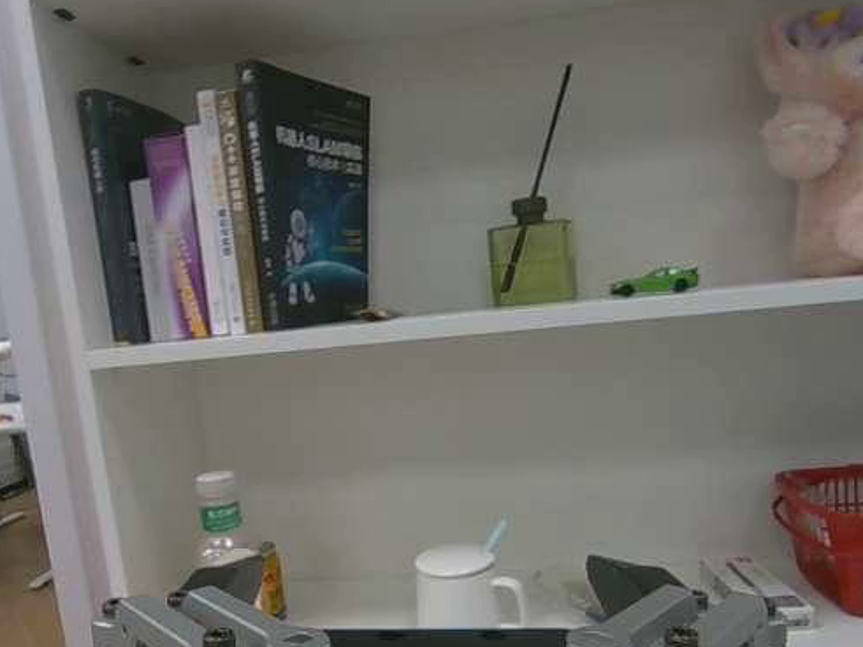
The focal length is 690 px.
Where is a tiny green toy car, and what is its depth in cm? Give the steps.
Position in the image: (654, 282)
Edges: (611, 283), (697, 278)
Span in the image = sqrt((697 - 611)**2 + (283 - 278)**2) = 86 px
True span ~ 3.2 cm
Distance = focal length * true span / span in the image = 690 * 3.2 / 86 = 25.7 cm
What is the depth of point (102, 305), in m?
0.280
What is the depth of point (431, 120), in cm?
32.0
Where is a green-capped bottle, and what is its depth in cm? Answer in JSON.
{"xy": [222, 533], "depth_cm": 28.7}
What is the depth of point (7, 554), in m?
1.374
